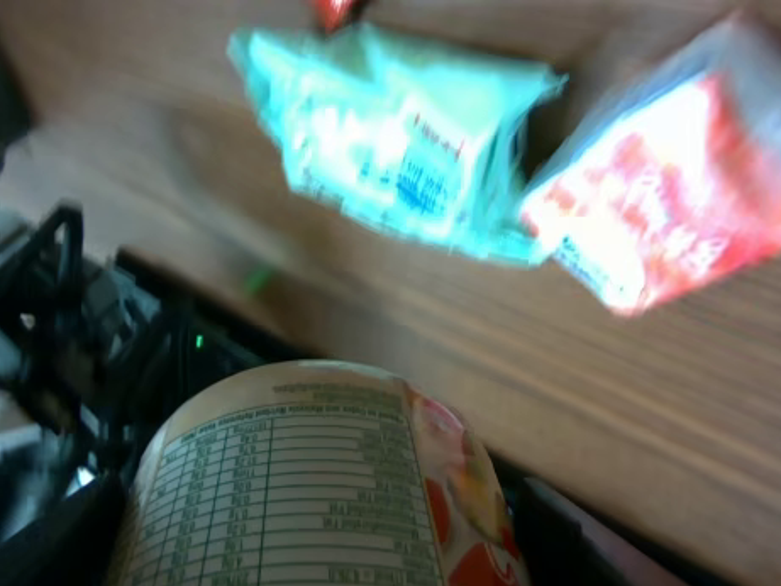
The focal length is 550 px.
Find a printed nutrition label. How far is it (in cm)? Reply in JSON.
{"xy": [285, 519], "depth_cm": 6.6}
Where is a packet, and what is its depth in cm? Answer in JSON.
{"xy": [703, 176], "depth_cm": 13.3}
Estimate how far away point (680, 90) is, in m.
0.126
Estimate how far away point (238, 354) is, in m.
0.450
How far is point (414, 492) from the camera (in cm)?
7.1
